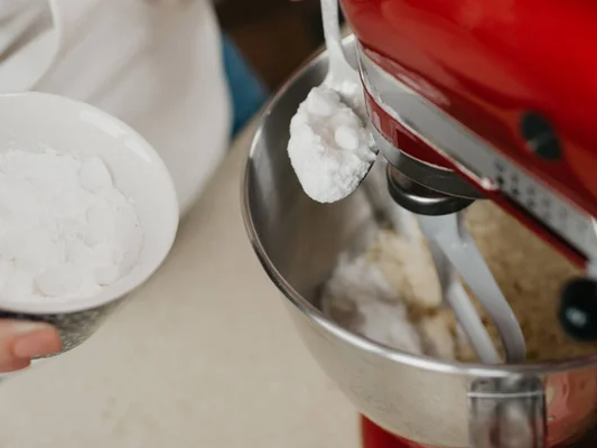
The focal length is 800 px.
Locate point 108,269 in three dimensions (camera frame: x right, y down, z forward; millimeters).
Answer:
(-105, 25, 443)

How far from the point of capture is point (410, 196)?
415 mm

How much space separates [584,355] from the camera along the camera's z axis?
13.7 inches

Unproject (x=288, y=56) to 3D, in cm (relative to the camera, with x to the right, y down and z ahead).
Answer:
(-2, -29, 140)

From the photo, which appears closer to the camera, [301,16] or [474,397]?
[474,397]

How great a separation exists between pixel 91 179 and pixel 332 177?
157mm

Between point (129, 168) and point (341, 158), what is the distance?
0.45 feet

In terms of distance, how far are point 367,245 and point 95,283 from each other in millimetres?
254

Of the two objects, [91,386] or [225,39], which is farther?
[225,39]

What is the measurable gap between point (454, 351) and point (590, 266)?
10.2 inches

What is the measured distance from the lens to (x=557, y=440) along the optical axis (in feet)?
1.39

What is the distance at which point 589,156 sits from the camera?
276mm

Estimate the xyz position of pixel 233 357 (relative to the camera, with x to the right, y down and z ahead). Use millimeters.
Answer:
(-48, 100, 598)

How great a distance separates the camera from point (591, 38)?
0.27 m

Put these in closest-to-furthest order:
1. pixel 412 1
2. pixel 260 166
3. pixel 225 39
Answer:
pixel 412 1 < pixel 260 166 < pixel 225 39

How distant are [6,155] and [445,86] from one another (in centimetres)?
28

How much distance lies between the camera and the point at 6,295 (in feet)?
1.33

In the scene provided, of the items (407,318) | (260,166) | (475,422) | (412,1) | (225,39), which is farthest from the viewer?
(225,39)

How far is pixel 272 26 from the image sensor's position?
1.45 metres

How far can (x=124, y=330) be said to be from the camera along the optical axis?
624 millimetres

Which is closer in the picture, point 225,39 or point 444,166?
point 444,166

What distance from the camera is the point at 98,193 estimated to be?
47 cm

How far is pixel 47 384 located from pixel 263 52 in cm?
92
